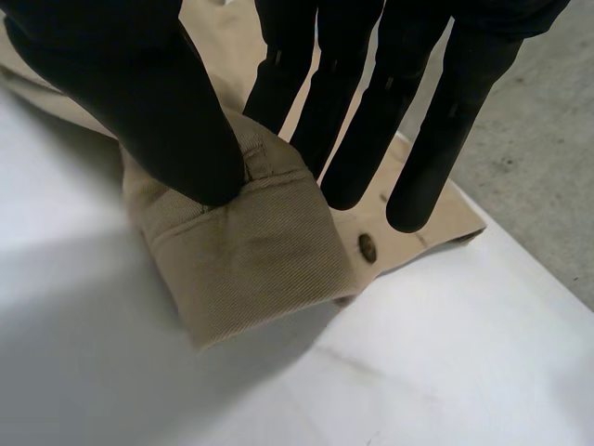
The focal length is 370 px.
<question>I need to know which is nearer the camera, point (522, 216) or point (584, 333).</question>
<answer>Point (584, 333), by the look of it.</answer>
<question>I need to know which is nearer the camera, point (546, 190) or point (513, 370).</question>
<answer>Point (513, 370), by the look of it.</answer>
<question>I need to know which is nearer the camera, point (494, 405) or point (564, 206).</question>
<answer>Point (494, 405), by the look of it.</answer>
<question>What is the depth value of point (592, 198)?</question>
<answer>506 millimetres or so.</answer>
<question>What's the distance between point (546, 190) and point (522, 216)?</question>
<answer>Roughly 48 millimetres in a straight line.</answer>
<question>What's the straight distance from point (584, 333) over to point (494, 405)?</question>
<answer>My estimate is 303 millimetres.</answer>
